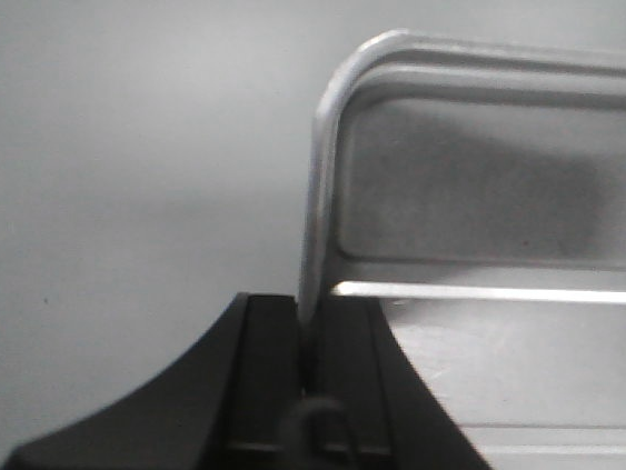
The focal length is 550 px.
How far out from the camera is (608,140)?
0.15 metres

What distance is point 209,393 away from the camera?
7.8 centimetres

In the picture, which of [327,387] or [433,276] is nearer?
[327,387]

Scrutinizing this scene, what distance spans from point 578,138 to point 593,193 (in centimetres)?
1.7

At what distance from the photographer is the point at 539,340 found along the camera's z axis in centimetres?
17.2

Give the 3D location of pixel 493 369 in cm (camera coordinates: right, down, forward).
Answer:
(5.6, 4.2, 17.4)

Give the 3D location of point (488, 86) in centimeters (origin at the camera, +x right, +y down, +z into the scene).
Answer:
(4.5, -3.9, 14.3)

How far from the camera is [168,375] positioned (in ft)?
0.27

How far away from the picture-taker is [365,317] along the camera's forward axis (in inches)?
4.29

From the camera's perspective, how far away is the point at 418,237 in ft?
0.51

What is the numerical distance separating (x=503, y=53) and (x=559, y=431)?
122 mm

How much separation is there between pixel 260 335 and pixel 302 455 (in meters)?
0.03

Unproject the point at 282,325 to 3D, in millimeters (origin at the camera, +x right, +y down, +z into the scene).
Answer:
(-6, 18, 107)

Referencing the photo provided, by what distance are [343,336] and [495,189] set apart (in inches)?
2.99

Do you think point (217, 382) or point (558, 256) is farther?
point (558, 256)

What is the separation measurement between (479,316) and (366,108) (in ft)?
0.24

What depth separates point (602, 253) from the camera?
0.17 m

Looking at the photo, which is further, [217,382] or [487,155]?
[487,155]

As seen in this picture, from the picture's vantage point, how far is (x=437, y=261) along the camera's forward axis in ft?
0.53

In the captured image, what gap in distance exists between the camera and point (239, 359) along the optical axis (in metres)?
0.10

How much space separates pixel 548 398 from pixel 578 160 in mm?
77
